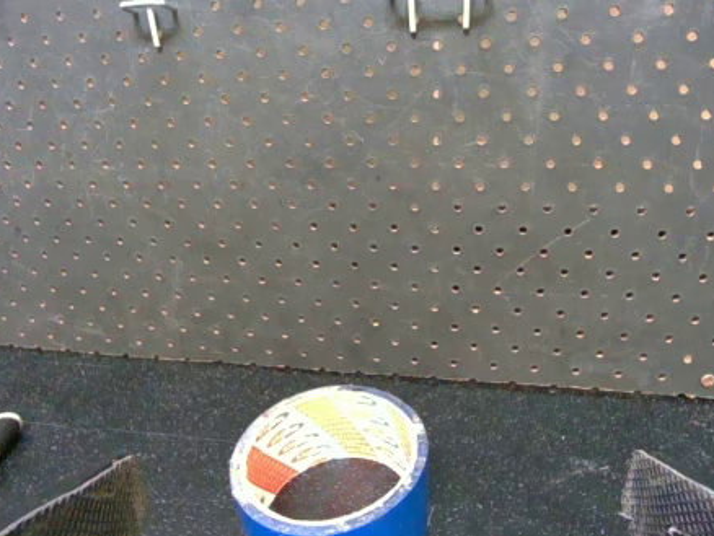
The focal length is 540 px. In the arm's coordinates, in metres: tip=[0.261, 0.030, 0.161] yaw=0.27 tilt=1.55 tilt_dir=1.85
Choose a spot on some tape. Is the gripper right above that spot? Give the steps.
Tape: pixel (333, 486)
Spot straight below the gripper: below the picture
Gap right in the picture ≈ -0.038 m
Gap up in the picture ≈ 0.129 m
Picture right, in the arm's axes = (cos(yaw), sin(yaw)) = (cos(0.27), sin(0.27)) = (0.964, 0.267)
Picture up, in the arm's axes = (-sin(yaw), cos(yaw)) = (-0.267, 0.964)
Move = gap right · picture right + gap up · picture up = -0.038 · (0.964, 0.267) + 0.129 · (-0.267, 0.964) = (-0.071, 0.114) m
New position = tip + move = (0.261, 0.030) + (-0.071, 0.114) = (0.190, 0.144) m
Distance to move = √((-0.071)² + 0.114²) = 0.134 m
Lined up (within 0.02 m)? 0.134 ≥ 0.02, so no
